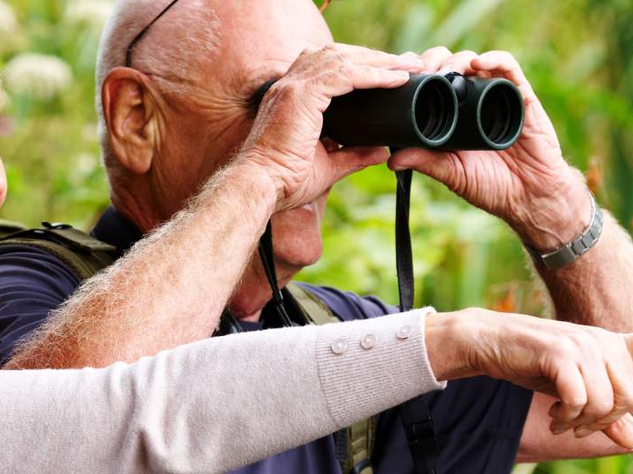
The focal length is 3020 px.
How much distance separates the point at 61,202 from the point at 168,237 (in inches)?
113

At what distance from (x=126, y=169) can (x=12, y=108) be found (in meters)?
2.79

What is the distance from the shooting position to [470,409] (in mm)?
3922

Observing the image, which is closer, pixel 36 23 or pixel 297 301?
pixel 297 301

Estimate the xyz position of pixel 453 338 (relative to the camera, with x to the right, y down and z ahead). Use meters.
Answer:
(0.11, 0.08, 2.35)

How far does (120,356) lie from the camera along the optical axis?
3.05m

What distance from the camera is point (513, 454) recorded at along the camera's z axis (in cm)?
394

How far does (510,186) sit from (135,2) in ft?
1.83

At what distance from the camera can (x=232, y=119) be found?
374 cm

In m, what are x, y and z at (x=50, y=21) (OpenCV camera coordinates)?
(-0.68, -0.55, 7.76)

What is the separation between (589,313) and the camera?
12.6ft

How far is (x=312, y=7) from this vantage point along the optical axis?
152 inches

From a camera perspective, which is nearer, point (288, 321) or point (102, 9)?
point (288, 321)

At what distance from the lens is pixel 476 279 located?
7039 millimetres

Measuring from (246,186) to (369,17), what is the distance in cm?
454

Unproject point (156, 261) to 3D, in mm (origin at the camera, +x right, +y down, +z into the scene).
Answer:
(-169, 26, 3183)

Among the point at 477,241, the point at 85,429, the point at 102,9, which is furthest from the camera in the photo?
the point at 477,241

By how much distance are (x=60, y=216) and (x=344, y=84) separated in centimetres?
298

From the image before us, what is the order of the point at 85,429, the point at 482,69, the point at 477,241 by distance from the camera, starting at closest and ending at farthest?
the point at 85,429, the point at 482,69, the point at 477,241

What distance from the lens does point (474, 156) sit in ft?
12.3

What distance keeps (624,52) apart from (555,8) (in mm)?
273

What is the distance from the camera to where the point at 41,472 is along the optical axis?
2280mm

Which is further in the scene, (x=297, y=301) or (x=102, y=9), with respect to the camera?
(x=102, y=9)
